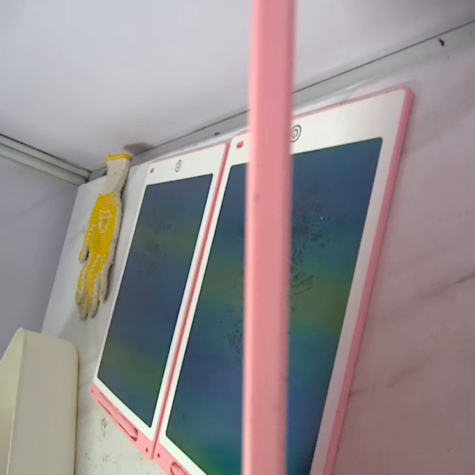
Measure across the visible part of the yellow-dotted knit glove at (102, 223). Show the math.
Physical span ≈ 23.6 cm
Endpoints: (84, 318), (117, 154)
Span in pixels = √((117 - 84)² + (318 - 154)²) = 167 px
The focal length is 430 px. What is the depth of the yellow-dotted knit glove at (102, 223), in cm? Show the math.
Distance from the camera = focal length × physical span / span in pixels = 430 × 23.6 / 167 = 60.8 cm
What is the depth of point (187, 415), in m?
0.363
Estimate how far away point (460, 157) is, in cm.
22.6
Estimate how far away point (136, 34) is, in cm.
37.3
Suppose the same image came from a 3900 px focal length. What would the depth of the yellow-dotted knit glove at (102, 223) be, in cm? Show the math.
Distance from the camera = focal length × physical span / span in pixels = 3900 × 23.6 / 167 = 551.1 cm
